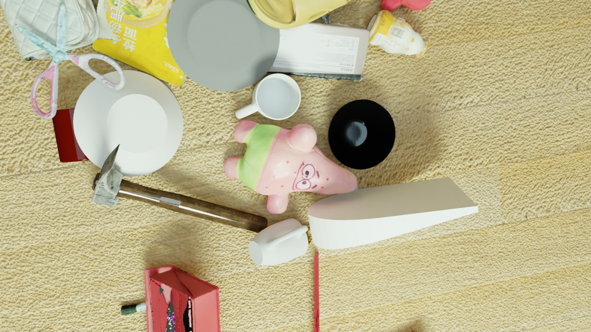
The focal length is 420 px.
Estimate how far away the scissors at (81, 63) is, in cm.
62.8
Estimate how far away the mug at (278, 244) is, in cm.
73.7
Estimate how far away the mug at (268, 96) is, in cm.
71.9
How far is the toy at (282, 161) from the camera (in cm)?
73.6
